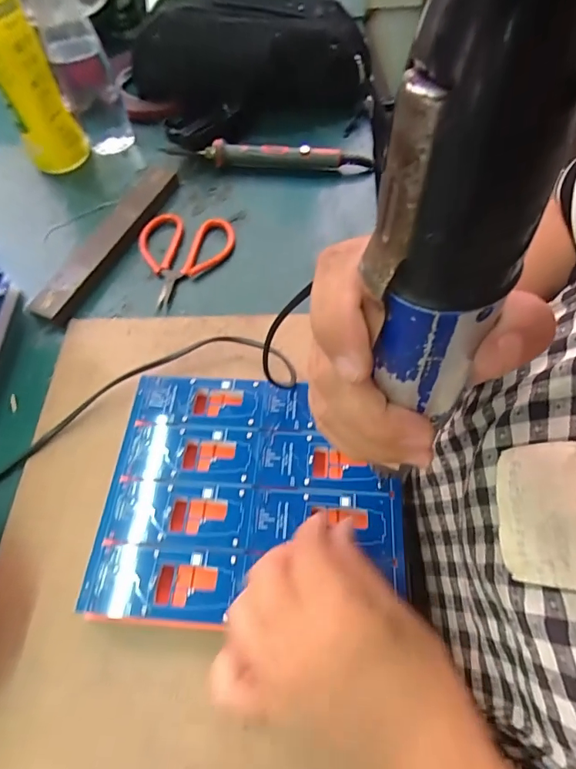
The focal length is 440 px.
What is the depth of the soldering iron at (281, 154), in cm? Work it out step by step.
Edges: (162, 150), (372, 160)
Physical span across the view ≈ 22.4 cm
Span in the image = √((372 - 162)² + (160 - 150)²) = 210 px
Depth = focal length × physical span / span in the image = 440 × 22.4 / 210 = 46.9 cm
